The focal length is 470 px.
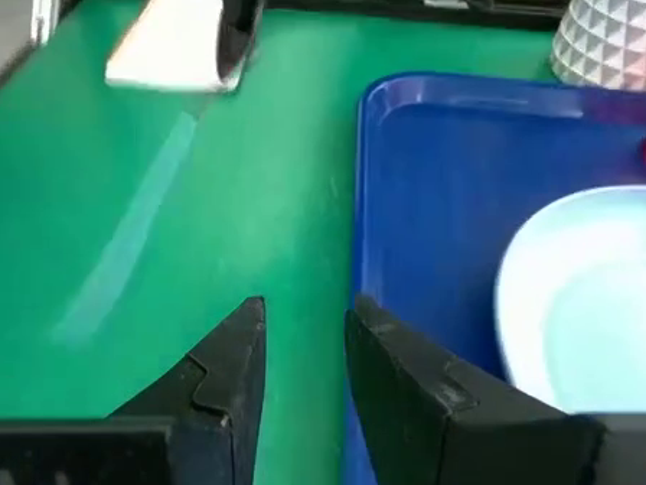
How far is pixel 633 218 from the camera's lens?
1.040 feet

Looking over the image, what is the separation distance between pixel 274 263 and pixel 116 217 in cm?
11.7

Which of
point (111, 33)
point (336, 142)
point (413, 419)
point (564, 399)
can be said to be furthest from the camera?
point (111, 33)

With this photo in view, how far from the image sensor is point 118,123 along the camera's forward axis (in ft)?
1.246

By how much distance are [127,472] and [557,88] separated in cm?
47.5

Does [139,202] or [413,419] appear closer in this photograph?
[413,419]

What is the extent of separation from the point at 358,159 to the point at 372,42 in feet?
0.724

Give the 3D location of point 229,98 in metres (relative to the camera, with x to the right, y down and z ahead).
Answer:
(-0.084, -0.129, 0.415)

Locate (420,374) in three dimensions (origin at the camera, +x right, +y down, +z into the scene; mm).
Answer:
(14, 19, 70)

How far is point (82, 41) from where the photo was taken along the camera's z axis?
1.510 feet

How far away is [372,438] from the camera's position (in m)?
0.087

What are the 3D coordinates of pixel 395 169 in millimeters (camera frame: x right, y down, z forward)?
(55, -57, 371)

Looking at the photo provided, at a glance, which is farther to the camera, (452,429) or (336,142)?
(336,142)

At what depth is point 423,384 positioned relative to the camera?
67mm

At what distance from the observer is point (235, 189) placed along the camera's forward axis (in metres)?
0.342

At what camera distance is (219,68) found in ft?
1.400

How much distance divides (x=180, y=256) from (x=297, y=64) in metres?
0.256

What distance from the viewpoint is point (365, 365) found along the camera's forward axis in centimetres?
8.9

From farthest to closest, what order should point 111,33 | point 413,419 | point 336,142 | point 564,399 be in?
point 111,33, point 336,142, point 564,399, point 413,419

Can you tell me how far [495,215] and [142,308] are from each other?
0.821ft

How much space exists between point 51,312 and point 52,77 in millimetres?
267

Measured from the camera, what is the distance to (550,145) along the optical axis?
0.409m

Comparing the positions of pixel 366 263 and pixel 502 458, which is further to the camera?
pixel 366 263
